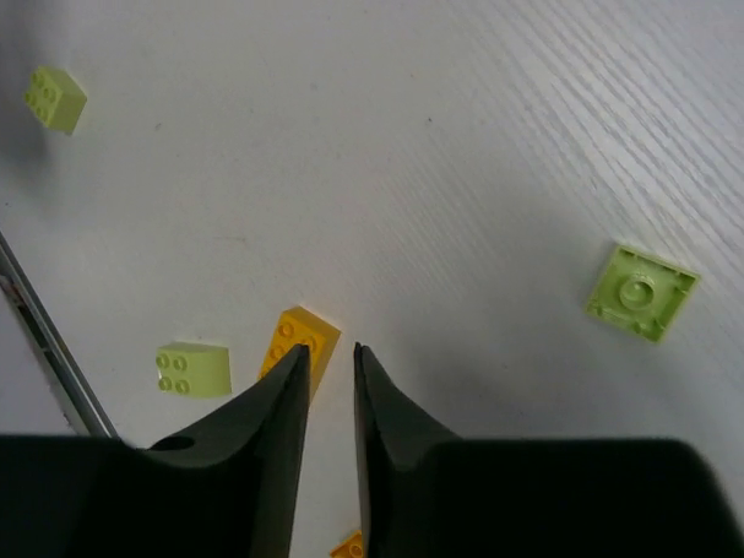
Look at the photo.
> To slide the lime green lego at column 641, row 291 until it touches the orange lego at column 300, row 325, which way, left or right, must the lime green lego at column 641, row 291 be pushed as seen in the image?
left
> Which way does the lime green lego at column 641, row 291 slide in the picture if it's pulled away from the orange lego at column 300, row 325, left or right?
right
